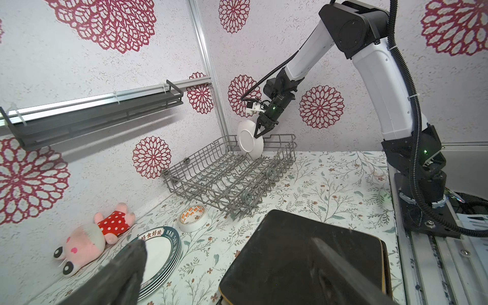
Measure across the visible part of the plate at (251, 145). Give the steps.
Actual size: about 16.9 cm
Edges: (241, 122), (258, 157)
Size in the image = sqrt((258 - 241)^2 + (157 - 122)^2) = 39 px
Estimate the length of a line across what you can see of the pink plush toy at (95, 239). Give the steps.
Actual size: about 9.4 cm
Edges: (84, 224), (103, 250)
Size in the image = sqrt((103 - 84)^2 + (250 - 224)^2) = 32 px
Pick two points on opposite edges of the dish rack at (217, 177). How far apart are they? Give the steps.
Actual size: about 51.5 cm
Edges: (163, 178), (283, 175)
Size in the image = sqrt((283 - 163)^2 + (178 - 175)^2) = 120 px
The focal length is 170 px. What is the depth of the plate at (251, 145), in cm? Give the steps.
Depth = focal length * actual size / size in the image = 170 * 16.9 / 39 = 73.7 cm
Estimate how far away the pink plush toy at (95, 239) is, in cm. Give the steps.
Depth = focal length * actual size / size in the image = 170 * 9.4 / 32 = 49.9 cm
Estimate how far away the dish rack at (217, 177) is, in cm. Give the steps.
Depth = focal length * actual size / size in the image = 170 * 51.5 / 120 = 73.0 cm
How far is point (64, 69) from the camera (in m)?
0.518
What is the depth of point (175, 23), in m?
0.803
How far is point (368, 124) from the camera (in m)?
0.646
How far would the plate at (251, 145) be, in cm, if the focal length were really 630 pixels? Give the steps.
Depth = focal length * actual size / size in the image = 630 * 16.9 / 39 = 273.0 cm
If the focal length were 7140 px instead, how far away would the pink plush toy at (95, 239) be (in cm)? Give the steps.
Depth = focal length * actual size / size in the image = 7140 * 9.4 / 32 = 2097.4 cm
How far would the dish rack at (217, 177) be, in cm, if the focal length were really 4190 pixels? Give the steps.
Depth = focal length * actual size / size in the image = 4190 * 51.5 / 120 = 1798.2 cm
